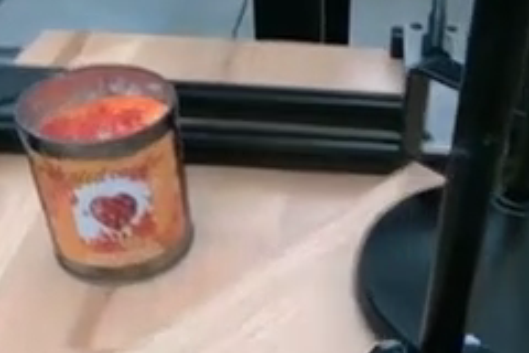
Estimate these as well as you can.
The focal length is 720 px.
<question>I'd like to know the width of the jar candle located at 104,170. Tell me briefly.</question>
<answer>Around 7.0 centimetres, I'd say.</answer>
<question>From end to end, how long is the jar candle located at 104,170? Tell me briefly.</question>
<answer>That's around 11.4 centimetres.</answer>
